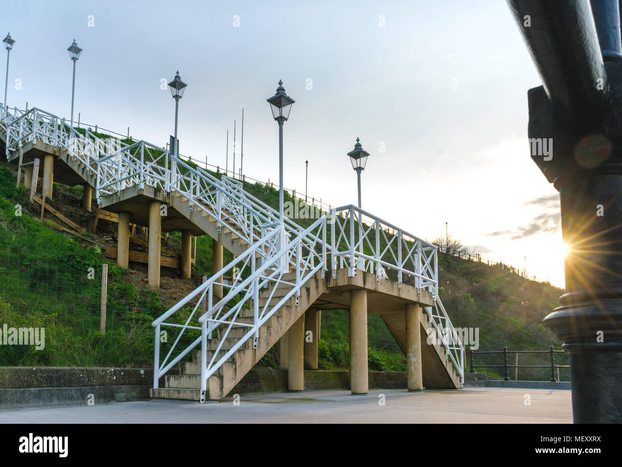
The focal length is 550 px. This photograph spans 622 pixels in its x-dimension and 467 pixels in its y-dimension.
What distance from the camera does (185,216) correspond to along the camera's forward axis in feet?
54.2

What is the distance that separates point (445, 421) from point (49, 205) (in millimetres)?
17894

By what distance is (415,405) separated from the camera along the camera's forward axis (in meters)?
8.93

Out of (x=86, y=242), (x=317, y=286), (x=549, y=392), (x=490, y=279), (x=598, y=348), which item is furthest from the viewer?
(x=490, y=279)

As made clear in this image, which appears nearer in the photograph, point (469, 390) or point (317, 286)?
point (317, 286)

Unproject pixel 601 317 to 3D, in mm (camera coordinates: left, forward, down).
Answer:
(-977, 1839, 281)

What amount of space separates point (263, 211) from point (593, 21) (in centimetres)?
1492

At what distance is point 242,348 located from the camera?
953 centimetres

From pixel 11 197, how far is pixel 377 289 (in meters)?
14.4

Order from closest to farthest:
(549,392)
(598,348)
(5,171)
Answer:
(598,348) < (549,392) < (5,171)

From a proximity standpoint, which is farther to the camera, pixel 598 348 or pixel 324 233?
pixel 324 233

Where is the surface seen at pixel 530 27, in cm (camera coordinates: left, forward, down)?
(-67, 166, -62)

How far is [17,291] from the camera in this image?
1097cm

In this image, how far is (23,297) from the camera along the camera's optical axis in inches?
428

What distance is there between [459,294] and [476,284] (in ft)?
39.8

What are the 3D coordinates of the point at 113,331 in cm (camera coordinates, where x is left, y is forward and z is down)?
(392, 1082, 194)

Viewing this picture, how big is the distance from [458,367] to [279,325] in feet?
23.9

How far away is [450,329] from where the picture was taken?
15.9 m

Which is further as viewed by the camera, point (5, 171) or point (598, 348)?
point (5, 171)

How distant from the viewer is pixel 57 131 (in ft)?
72.3

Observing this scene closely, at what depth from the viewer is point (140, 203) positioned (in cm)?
1680

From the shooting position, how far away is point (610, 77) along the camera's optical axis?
201 centimetres

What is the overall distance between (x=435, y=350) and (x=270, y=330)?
6.24 meters
